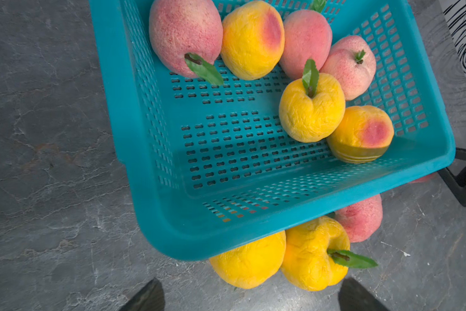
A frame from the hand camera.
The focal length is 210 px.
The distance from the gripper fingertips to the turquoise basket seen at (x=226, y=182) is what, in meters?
~0.158m
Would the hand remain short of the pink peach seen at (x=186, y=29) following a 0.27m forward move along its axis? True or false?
false
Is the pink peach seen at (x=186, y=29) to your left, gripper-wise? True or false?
true
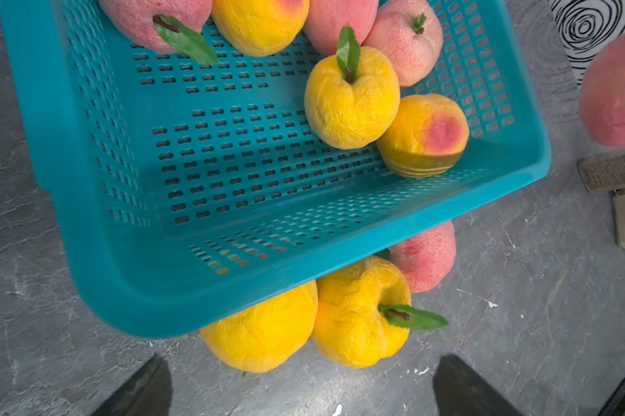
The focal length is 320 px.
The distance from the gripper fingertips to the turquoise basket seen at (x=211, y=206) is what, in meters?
~0.163m
